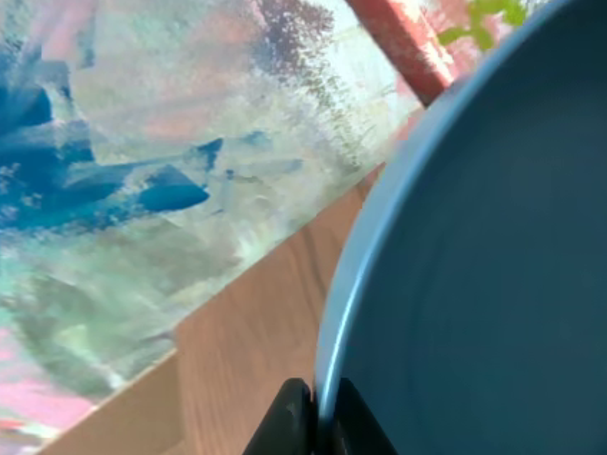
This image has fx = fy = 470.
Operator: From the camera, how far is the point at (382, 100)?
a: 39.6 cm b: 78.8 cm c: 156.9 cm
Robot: a
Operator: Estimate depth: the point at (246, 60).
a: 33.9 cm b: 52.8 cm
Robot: a
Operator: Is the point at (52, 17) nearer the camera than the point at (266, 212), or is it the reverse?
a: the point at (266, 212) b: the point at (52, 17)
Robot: b
